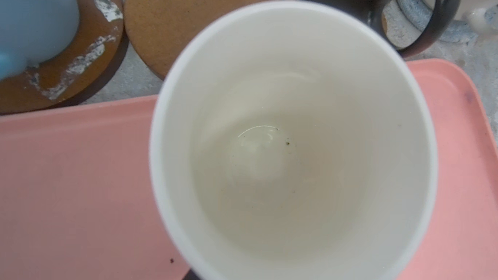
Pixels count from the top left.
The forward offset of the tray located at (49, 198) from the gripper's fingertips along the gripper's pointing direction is 5 centimeters.
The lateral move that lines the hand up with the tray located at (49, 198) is 13 centimeters left.
